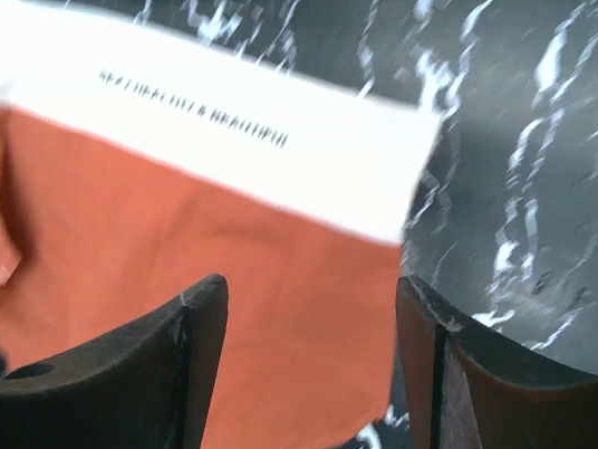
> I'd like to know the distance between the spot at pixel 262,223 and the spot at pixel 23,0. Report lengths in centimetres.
20.4
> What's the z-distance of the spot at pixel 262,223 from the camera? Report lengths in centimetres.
29.3
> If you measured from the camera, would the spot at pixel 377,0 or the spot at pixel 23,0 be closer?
spot at pixel 377,0
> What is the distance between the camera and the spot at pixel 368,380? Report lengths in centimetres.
29.3
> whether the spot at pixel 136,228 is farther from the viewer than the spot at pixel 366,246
Yes.
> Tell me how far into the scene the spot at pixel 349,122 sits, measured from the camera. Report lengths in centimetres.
26.6
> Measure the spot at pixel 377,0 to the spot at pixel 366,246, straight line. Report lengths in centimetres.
13.2
